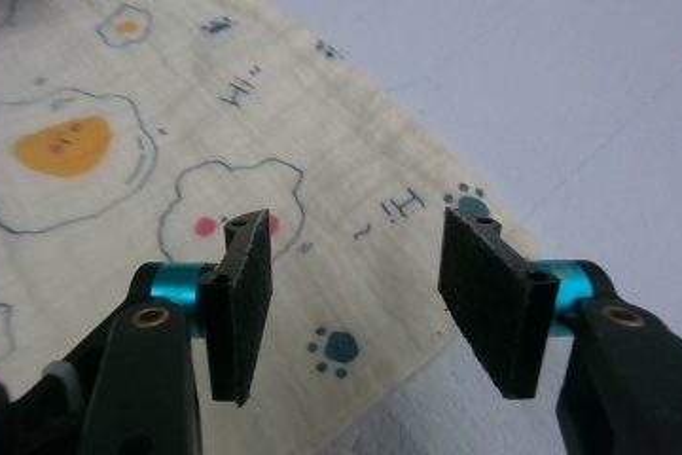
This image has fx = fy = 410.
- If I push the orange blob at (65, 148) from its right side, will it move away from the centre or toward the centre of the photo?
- Away from the centre.
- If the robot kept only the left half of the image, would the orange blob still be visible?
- Yes.
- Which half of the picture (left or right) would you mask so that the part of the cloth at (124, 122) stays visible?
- Right.
